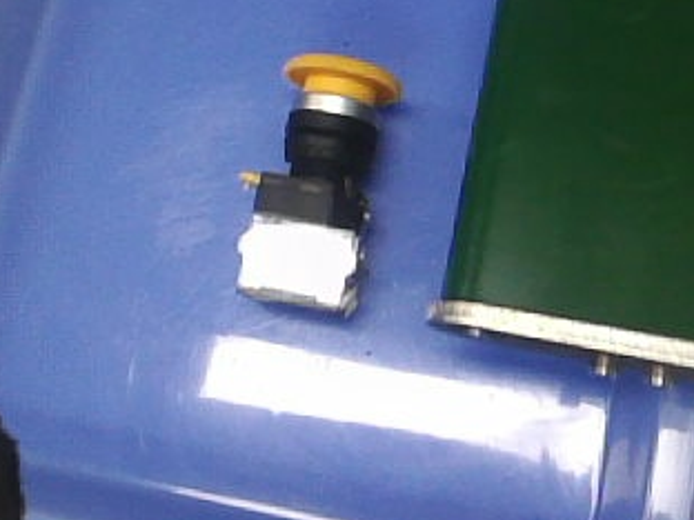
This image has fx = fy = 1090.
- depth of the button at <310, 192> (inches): 12.8
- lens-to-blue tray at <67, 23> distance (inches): 15.1
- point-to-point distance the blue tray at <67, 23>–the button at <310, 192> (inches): 4.8
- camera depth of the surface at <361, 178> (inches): 13.4
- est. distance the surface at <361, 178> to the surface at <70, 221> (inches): 4.0
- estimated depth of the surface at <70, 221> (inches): 14.4
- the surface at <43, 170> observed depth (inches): 14.6
